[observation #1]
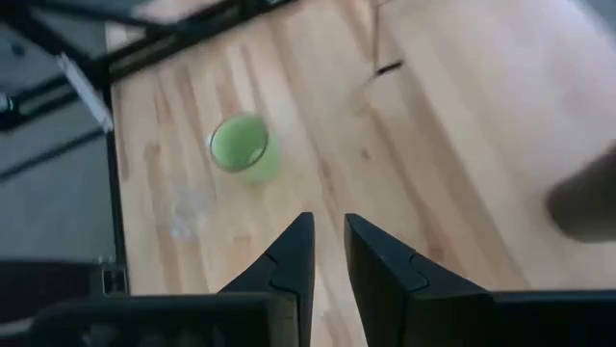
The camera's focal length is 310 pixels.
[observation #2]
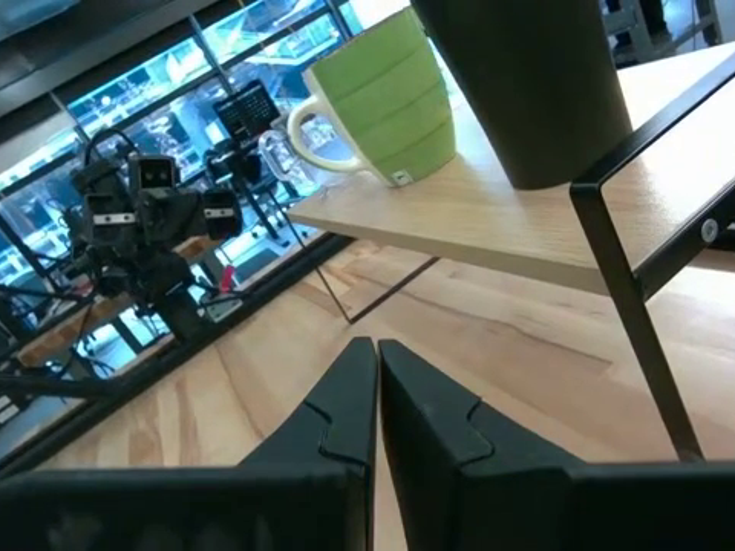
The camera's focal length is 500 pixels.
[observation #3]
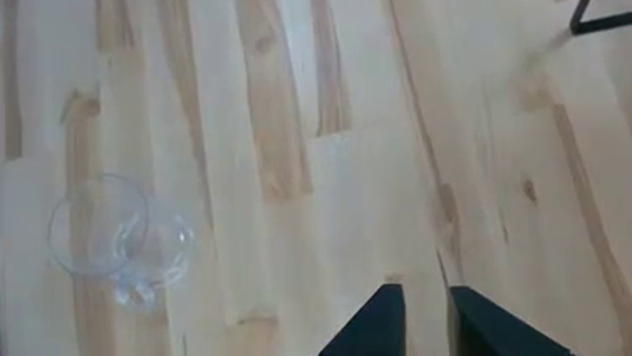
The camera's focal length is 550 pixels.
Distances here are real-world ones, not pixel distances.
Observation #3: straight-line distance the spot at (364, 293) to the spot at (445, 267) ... 2.6 inches
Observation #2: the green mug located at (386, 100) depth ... 12.8 inches
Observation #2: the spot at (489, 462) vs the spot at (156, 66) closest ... the spot at (489, 462)
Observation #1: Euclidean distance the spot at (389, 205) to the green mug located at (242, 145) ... 9.4 inches
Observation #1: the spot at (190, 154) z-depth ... 22.8 inches
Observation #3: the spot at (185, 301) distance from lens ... 17.6 inches
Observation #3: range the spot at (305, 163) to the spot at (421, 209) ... 4.1 inches
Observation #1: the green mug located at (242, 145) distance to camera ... 18.4 inches
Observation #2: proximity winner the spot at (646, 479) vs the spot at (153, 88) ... the spot at (646, 479)
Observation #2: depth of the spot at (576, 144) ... 8.8 inches
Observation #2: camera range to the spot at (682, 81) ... 10.8 inches
